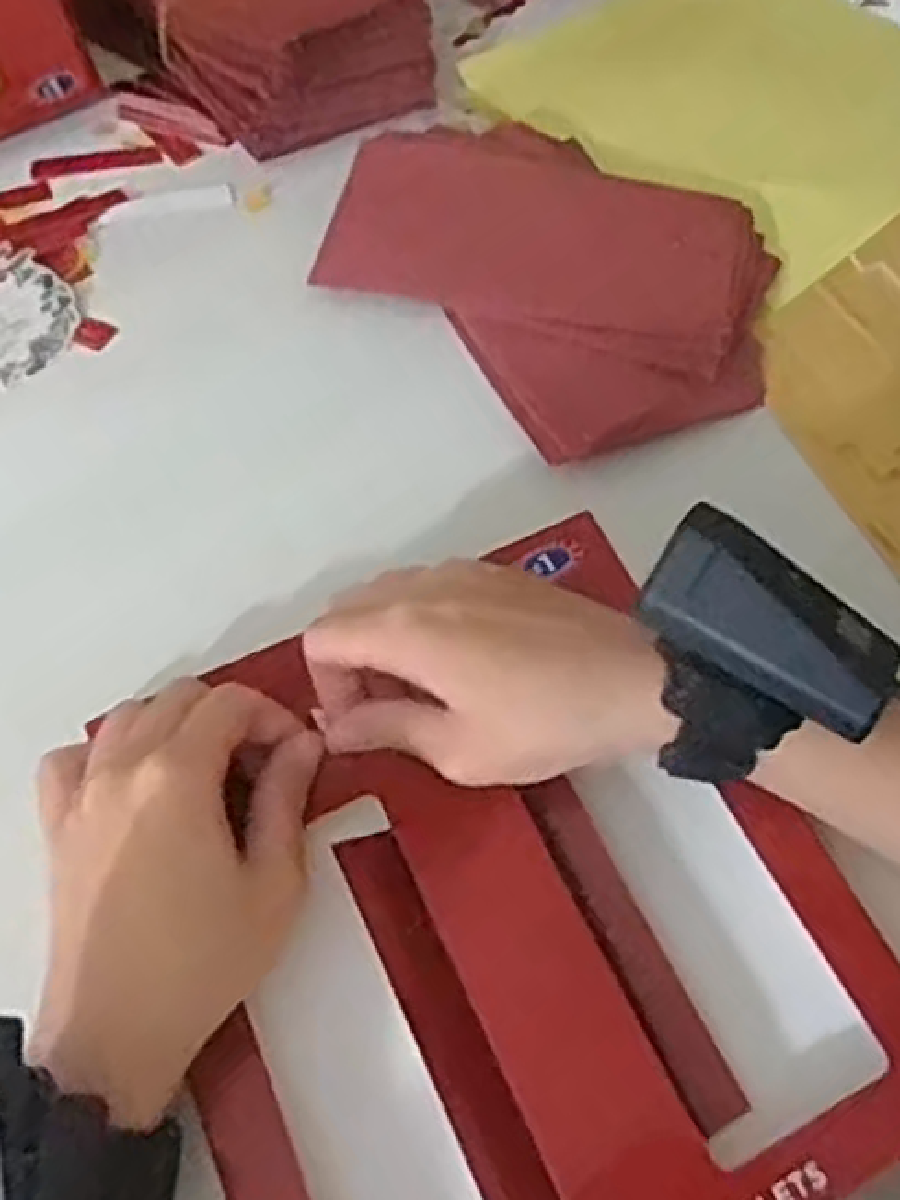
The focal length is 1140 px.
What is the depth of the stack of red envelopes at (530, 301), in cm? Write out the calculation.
Edges: (323, 240), (764, 389)
Actual size ≈ 20.2 cm
Size in pixels = √((764 − 323)² + (389 − 240)²) = 465 px
Depth = focal length × actual size / size in pixels = 1140 × 20.2 / 465 = 49.5 cm
